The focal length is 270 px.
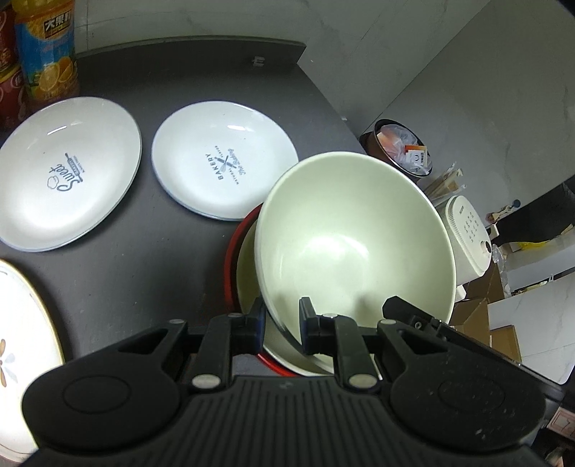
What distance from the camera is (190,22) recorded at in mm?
287

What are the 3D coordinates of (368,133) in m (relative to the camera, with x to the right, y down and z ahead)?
(0.245, -0.315, 0.726)

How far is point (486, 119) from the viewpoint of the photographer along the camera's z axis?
1.937 ft

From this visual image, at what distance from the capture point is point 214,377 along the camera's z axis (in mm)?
61

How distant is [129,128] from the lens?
0.232 metres

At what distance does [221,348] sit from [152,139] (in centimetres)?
28.8

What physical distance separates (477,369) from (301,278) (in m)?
0.145

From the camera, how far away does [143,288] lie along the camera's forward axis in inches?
8.49

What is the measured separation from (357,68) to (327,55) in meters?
0.128

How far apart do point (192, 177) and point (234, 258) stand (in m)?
0.137

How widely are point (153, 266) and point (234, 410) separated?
212 mm

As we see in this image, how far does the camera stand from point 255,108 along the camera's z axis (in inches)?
14.18

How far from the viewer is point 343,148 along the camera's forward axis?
1.326 feet

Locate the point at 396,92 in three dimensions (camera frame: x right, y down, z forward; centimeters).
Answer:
(38.5, -51.8, 77.8)

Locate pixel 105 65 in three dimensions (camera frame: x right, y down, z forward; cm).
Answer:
(-26.5, -25.5, 25.9)

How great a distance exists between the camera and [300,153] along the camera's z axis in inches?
14.11

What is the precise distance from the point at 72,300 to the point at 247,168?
0.781ft

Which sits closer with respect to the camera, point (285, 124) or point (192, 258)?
point (192, 258)

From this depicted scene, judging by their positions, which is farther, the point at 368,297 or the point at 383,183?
the point at 368,297

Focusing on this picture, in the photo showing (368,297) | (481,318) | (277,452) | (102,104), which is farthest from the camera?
(481,318)

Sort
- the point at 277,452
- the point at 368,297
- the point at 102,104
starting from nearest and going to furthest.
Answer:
the point at 277,452, the point at 368,297, the point at 102,104

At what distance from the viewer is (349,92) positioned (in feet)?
2.230
